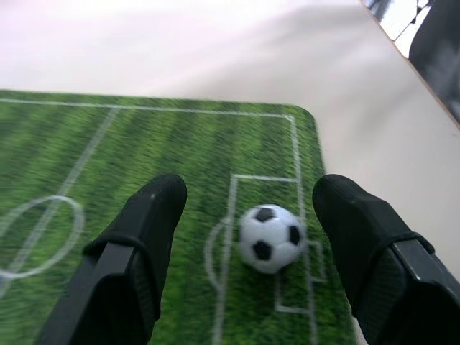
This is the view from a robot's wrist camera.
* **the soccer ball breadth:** 2.4 centimeters
